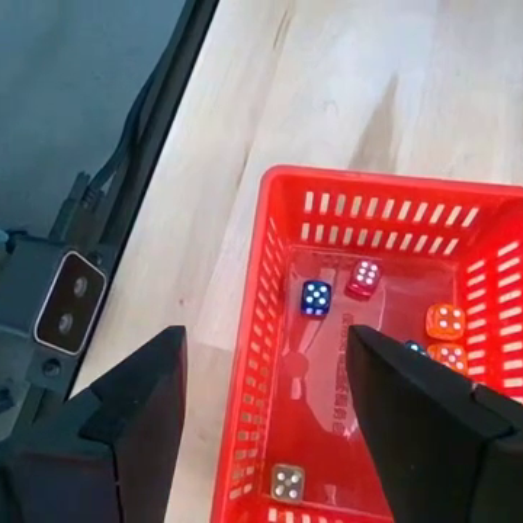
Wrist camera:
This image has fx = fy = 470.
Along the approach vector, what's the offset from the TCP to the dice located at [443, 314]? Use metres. Close to 0.100 m.
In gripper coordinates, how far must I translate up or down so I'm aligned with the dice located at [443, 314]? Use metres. The gripper should go 0.044 m down.
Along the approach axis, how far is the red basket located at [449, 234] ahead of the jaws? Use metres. About 0.115 m along the axis.
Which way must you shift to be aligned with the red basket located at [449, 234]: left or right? It's right for the red basket located at [449, 234].
